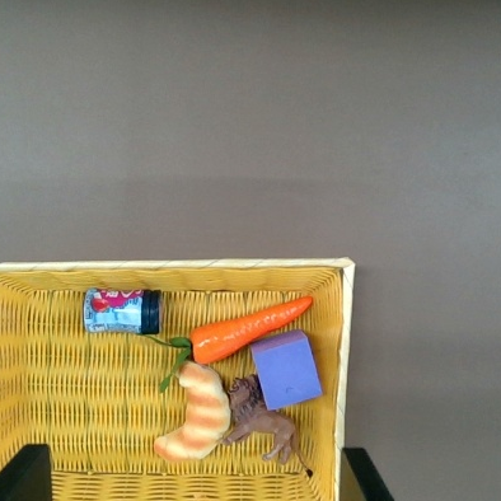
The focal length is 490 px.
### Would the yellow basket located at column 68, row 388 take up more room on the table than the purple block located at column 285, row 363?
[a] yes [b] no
a

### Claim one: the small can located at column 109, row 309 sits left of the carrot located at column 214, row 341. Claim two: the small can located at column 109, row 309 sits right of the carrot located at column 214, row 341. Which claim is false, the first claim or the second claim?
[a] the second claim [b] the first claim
a

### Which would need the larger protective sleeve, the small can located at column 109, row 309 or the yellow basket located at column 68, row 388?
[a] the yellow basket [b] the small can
a

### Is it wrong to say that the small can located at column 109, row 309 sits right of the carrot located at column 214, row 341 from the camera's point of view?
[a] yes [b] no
a

